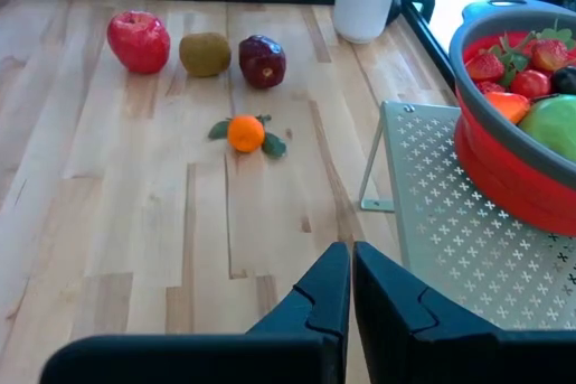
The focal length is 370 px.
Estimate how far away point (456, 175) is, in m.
0.28
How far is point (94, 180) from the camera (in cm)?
39.6
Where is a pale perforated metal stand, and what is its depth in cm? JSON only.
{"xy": [535, 279], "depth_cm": 22.5}
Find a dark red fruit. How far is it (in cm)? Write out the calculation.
Pixel: (262, 56)
Endpoints: (262, 36), (262, 87)
Apparent size = 87 - 36 = 51 px
Real size ≈ 6.8 cm
Depth = focal length · real size / apparent size = 370 · 6.8 / 51 = 49.3 cm
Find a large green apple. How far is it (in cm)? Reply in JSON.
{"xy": [575, 123], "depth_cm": 21.0}
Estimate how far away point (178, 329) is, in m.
0.31
